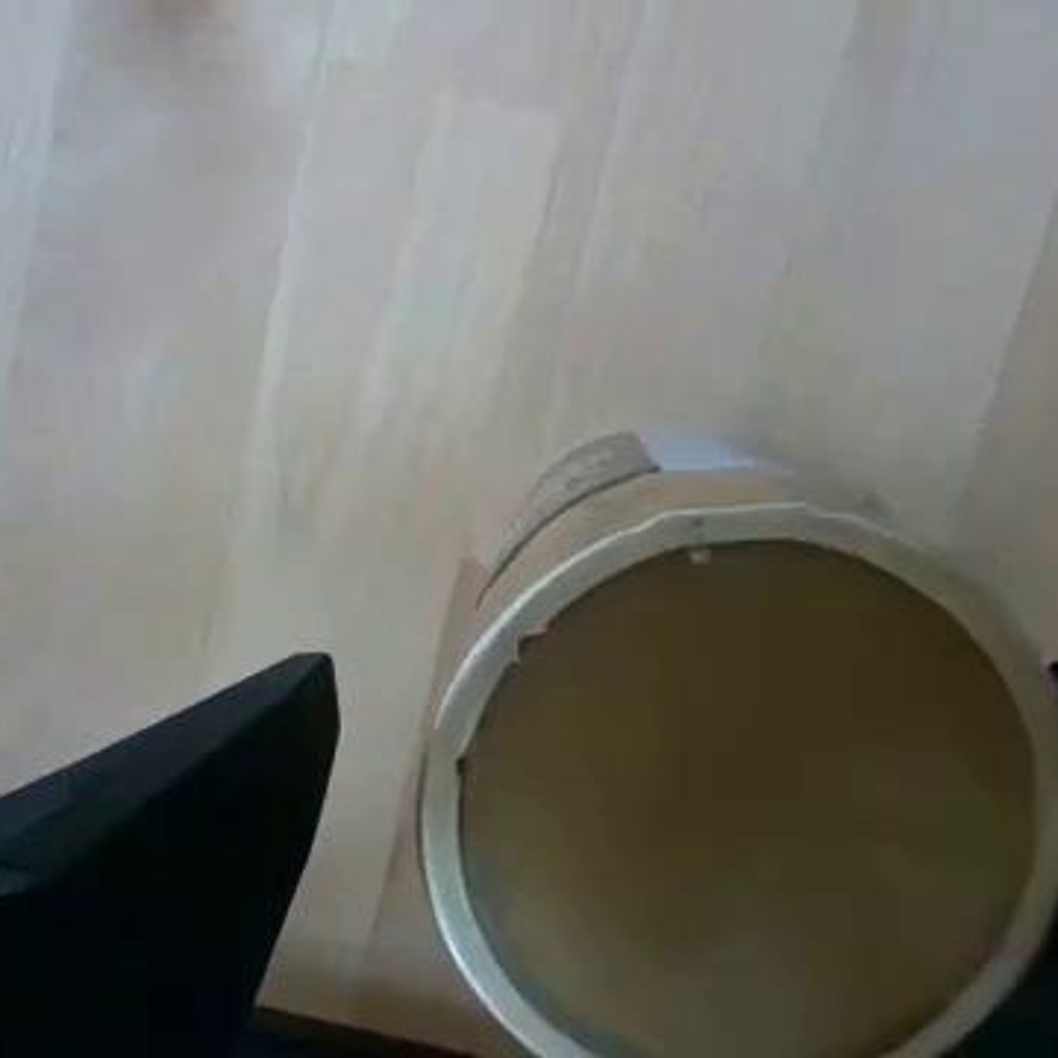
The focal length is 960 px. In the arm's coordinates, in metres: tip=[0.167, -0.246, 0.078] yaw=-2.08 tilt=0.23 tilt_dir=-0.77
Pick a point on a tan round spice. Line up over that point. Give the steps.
Tan round spice: pixel (747, 765)
Spot straight below the gripper: (666, 705)
Gap right in the picture ≈ 0.003 m
Gap up in the picture ≈ 0.003 m
Picture right, in the arm's axes = (cos(yaw), sin(yaw)) = (cos(-2.08), sin(-2.08)) = (-0.487, -0.873)
Picture up, in the arm's axes = (-sin(yaw), cos(yaw)) = (0.873, -0.487)
Move = gap right · picture right + gap up · picture up = 0.003 · (-0.487, -0.873) + 0.003 · (0.873, -0.487) = (0.001, -0.004) m
Goal = tip + move = (0.167, -0.246) + (0.001, -0.004) = (0.168, -0.250) m
Length of the move = √(0.001² + (-0.004)²) = 0.004 m
Lined up before moving (within 0.02 m)? 0.004 < 0.02, so yes
